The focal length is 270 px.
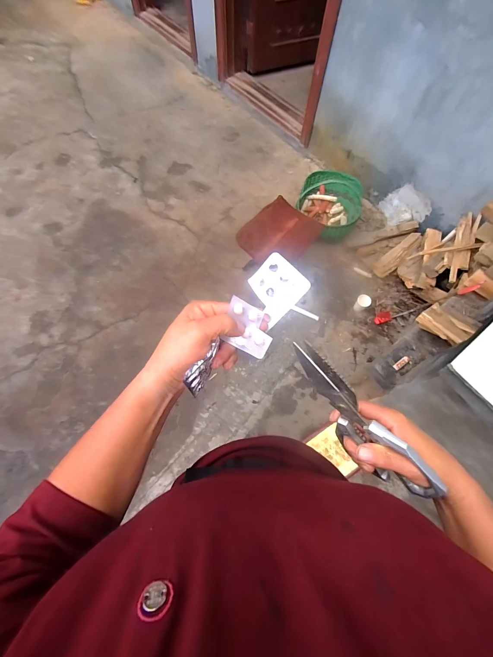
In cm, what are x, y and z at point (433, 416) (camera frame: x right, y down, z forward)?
(60.7, 28.5, 87.8)

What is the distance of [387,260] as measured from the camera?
150.8cm

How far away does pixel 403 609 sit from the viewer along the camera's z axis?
15.1 cm

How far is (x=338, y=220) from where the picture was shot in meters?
1.670

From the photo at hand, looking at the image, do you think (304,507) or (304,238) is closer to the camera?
(304,507)

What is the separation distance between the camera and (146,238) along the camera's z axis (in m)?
1.717

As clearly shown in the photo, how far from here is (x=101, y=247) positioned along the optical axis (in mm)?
1618

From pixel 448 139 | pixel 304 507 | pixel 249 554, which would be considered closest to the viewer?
pixel 249 554

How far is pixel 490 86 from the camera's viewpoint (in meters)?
1.086

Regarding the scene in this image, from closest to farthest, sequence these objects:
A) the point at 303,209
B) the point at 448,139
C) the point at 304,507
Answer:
the point at 304,507
the point at 448,139
the point at 303,209

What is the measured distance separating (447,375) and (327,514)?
2.102 feet

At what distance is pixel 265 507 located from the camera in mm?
198

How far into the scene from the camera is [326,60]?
1.496 metres

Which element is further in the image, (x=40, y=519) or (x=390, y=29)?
(x=390, y=29)

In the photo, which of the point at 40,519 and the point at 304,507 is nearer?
the point at 304,507

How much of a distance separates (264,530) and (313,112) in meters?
2.228

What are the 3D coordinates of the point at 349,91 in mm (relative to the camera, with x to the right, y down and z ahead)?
(561, -1296, 1481)

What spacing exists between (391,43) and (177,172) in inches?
53.10

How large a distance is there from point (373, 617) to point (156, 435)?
0.220 metres

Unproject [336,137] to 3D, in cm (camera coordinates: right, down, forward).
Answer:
(56.5, -119.5, 168.9)

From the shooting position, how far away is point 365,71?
137.1 cm

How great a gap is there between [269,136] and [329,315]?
1.475 metres

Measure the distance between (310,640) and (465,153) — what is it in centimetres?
179.9
